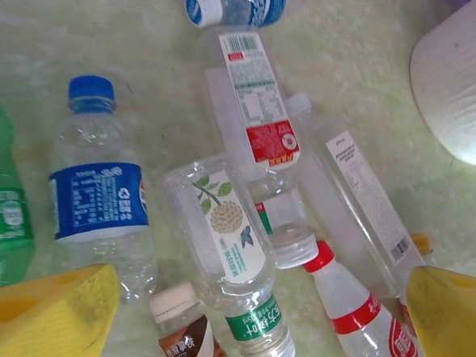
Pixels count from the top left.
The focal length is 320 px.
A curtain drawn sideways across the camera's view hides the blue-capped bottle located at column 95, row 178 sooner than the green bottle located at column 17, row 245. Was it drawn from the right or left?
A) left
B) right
B
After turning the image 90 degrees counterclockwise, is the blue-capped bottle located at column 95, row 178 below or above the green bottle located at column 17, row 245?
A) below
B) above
B
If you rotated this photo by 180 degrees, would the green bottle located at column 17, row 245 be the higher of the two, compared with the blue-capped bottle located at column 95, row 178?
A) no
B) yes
B
